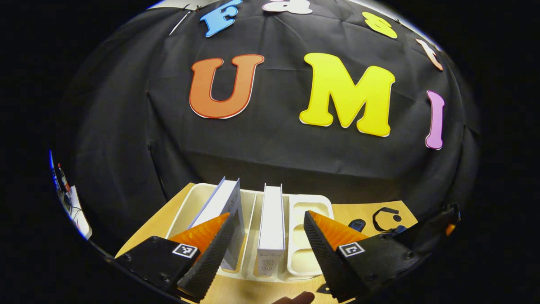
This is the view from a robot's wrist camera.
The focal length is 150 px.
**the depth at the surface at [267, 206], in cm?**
19.8 cm

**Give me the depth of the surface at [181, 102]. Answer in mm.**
456 mm

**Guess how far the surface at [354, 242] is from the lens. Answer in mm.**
64 mm

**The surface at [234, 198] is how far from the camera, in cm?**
24.5 cm

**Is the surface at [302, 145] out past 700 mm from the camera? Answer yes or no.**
No

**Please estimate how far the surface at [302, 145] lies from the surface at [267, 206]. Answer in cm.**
30.6 cm

